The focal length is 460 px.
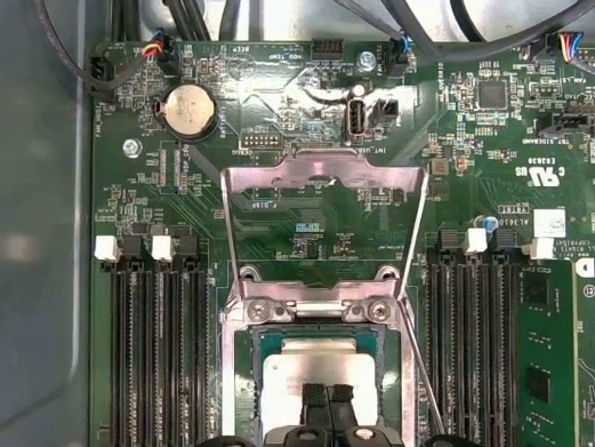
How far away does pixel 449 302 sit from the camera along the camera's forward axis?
177 millimetres

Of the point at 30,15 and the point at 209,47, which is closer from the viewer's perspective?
the point at 30,15

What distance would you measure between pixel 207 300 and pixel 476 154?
0.12 meters

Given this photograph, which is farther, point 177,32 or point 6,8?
point 177,32

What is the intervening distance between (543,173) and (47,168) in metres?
0.19

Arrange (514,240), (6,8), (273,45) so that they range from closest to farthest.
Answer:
(6,8)
(514,240)
(273,45)

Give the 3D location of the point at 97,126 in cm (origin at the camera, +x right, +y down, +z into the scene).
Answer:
(-8.0, -3.9, 18.3)

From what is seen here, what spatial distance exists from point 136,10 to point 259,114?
0.08 metres

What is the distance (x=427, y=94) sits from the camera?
18.4 centimetres

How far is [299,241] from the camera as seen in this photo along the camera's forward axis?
18.1cm

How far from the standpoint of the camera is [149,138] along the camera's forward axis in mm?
183

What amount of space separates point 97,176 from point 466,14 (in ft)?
0.54

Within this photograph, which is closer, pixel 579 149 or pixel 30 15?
pixel 30 15

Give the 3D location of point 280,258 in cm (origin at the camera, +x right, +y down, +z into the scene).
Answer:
(-0.7, 1.4, 18.0)

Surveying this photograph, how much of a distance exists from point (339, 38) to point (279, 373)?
0.14m

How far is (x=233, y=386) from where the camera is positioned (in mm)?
176

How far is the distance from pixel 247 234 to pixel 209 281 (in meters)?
0.02

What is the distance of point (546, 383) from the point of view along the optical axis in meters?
0.16

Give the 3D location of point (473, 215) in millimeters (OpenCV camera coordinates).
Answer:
(71, -3, 182)

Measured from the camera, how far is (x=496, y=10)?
0.20m

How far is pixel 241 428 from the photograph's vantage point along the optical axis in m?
0.17

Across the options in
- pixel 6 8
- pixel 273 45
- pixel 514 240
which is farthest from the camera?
pixel 273 45

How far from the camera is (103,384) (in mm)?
176
